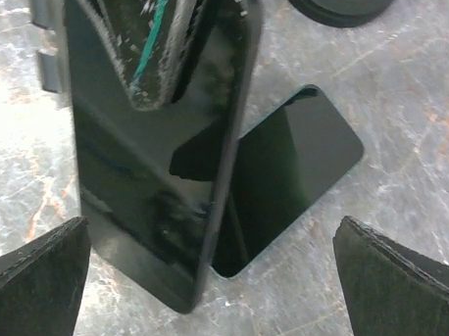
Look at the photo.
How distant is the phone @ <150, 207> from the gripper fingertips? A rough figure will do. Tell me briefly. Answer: Straight-line range from the fingertips to the phone @ <150, 207>: 3 centimeters.
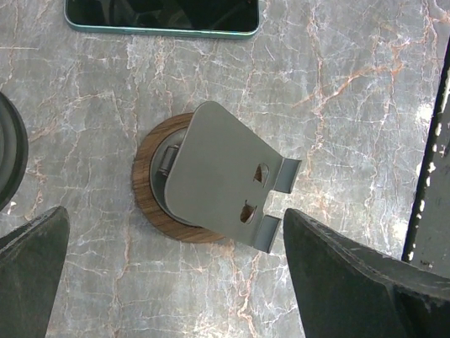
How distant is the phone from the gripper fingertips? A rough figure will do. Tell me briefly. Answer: Straight-line range from the fingertips to the phone: 19 centimeters.
